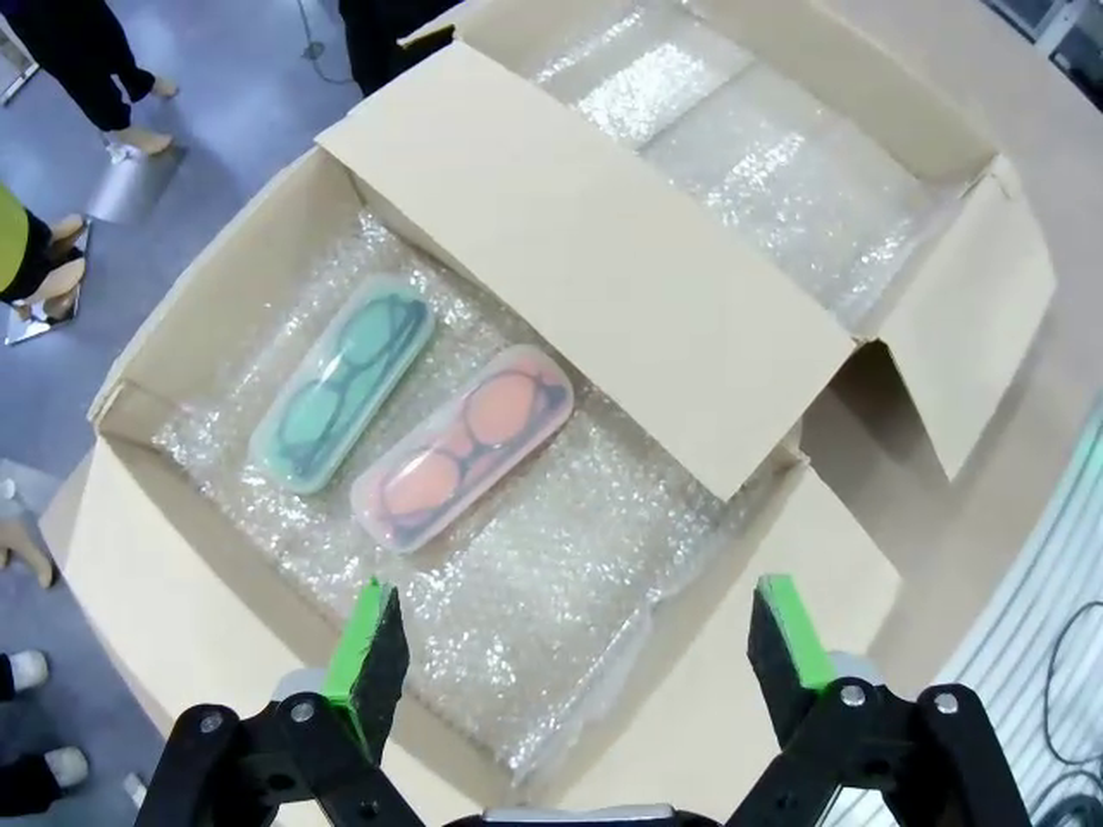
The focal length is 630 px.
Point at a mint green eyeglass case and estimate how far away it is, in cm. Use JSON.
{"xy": [342, 386], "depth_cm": 41.5}
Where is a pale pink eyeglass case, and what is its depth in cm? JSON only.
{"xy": [462, 447], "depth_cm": 42.8}
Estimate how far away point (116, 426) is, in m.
0.36
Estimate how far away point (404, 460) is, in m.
0.43
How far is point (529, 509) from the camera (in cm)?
41.8
